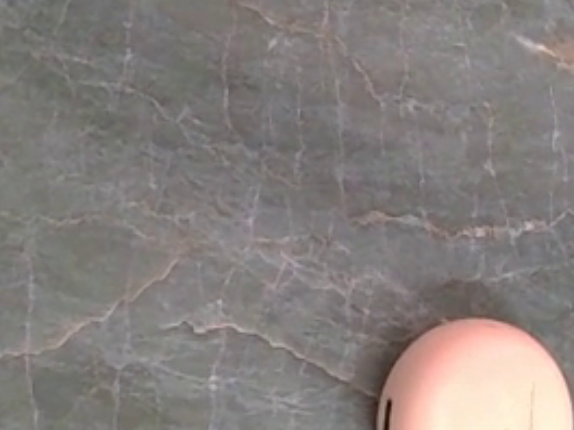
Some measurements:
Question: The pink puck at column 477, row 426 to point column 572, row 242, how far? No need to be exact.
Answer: 0.07m

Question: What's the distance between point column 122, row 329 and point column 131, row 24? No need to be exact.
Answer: 0.06m

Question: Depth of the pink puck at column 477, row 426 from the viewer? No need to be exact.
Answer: 0.19m

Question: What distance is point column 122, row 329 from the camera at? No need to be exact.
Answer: 0.18m

